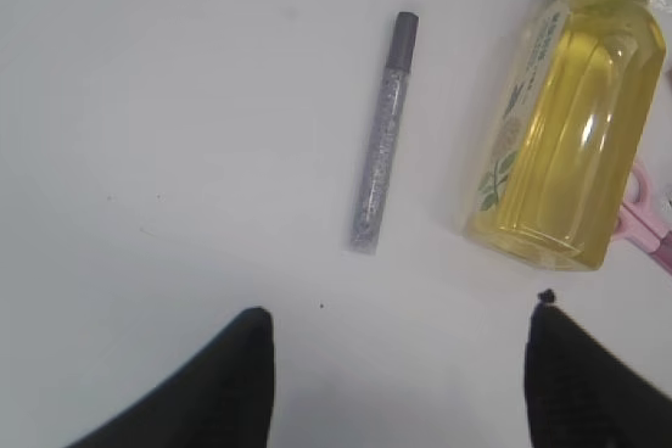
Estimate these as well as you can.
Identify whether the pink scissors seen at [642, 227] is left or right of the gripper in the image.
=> Right
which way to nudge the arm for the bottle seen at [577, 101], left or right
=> Right
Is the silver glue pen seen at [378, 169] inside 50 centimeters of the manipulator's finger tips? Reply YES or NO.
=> YES
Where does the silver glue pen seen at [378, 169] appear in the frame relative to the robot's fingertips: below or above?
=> Above
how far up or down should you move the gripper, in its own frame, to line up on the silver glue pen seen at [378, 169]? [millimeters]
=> Down by 22 millimeters
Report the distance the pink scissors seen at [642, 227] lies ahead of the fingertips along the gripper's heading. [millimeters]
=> 210 millimeters
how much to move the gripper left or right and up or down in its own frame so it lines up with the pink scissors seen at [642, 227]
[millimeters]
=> Right by 137 millimeters / down by 63 millimeters
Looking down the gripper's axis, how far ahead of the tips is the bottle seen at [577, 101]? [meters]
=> 0.181 meters
